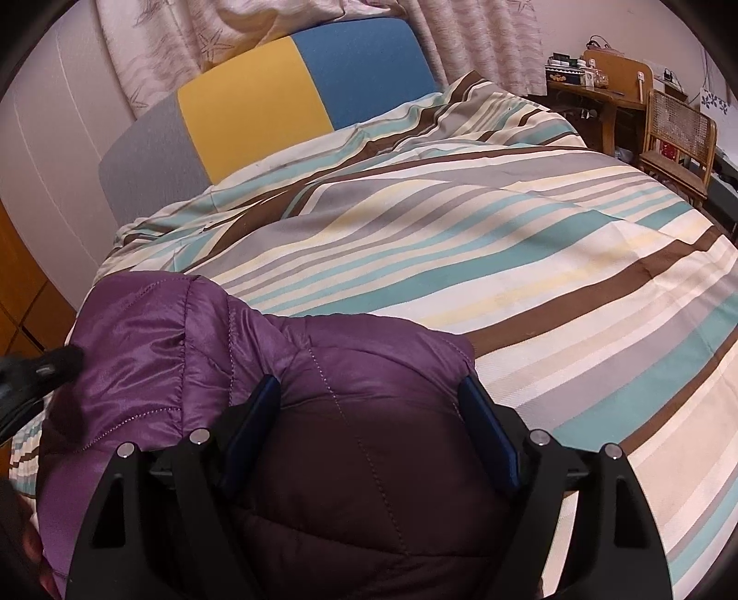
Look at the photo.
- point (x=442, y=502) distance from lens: 80 millimeters
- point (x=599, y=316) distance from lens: 127 millimeters
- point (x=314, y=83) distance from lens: 639 millimeters
